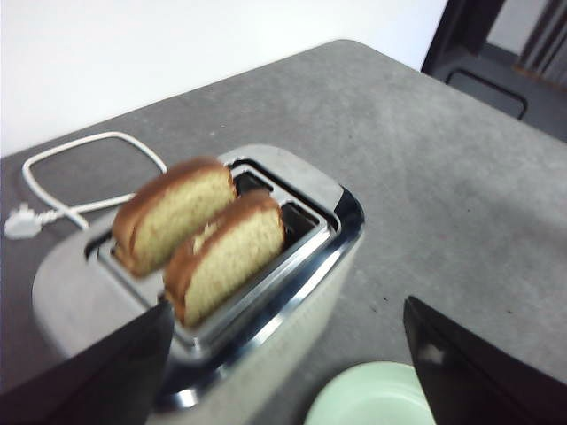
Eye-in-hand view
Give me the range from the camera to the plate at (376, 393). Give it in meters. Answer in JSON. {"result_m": 0.419}
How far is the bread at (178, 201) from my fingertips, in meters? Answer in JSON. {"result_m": 0.190}
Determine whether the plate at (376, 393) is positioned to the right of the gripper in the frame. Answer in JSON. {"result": true}
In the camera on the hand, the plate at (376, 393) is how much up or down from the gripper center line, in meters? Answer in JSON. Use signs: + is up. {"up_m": -0.251}
